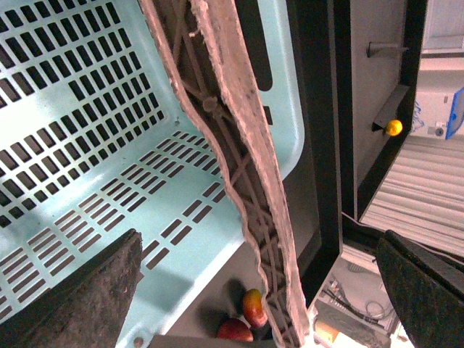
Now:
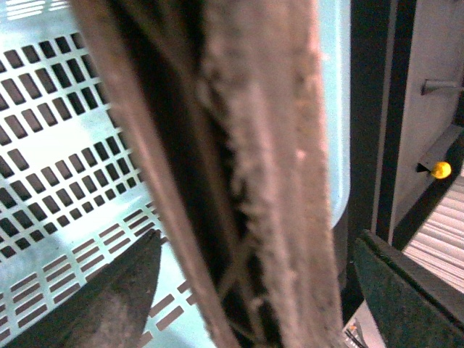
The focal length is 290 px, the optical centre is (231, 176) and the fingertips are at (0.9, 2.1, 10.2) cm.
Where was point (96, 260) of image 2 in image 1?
[79, 227]
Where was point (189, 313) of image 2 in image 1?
[174, 251]
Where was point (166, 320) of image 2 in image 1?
[155, 260]
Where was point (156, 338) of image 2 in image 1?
[147, 275]
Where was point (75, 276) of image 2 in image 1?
[62, 243]
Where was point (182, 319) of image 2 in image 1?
[169, 256]
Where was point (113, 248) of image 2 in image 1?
[94, 214]
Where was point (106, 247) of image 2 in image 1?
[87, 214]
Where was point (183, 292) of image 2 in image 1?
[166, 237]
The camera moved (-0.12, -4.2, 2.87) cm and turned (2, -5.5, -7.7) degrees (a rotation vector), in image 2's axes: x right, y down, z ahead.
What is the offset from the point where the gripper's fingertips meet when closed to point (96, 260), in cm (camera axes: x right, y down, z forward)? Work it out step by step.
In image 1: (79, 227)
Lens distortion: small
Without the rotation = (79, 227) rotated by (-2, 5.5, 7.7) degrees = (106, 217)
Disparity in y = 217 - 260 = -43 px
Pixels from centre = 217 - 176 = 41 px
Depth = (focal length * move down - pixels from centre * move ahead) / disparity = (290 * (-4.2) - 41 * 2.87) / (-43) = (-1218 - 117.67) / (-43) = -1335.67 / (-43) = 31.1 cm
Right of the camera ~ -14.7 cm
Down from the camera ~ 9.1 cm
From the fingertips = (right, down, depth) - fingertips = (-14.7, 9.1, 31.1) - (0.9, 2.1, 10.2) = (-15.6, 7.0, 20.9) cm
Would the fingertips close on that exact spot? no
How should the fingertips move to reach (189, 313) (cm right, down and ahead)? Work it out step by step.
In image 1: (174, 251)
Lens distortion: small
Without the rotation = (174, 251) rotated by (-2, 5.5, 7.7) degrees = (192, 254)
Disparity in y = 254 - 313 = -59 px
Pixels from centre = 254 - 176 = 78 px
Depth = (focal length * move down - pixels from centre * move ahead) / disparity = (290 * (-4.2) - 78 * 2.87) / (-59) = (-1218 - 223.86) / (-59) = -1441.86 / (-59) = 24.4 cm
Right of the camera = (x - centre x) * depth / focal length = (189 - 231) * 24.4 / 290 = -3.5 cm
Down from the camera = (y - centre y) * depth / focal length = (313 - 176) * 24.4 / 290 = 11.5 cm
From the fingertips = (right, down, depth) - fingertips = (-3.5, 11.5, 24.4) - (0.9, 2.1, 10.2) = (-4.4, 9.4, 14.2) cm
Would the fingertips close on that exact spot? no
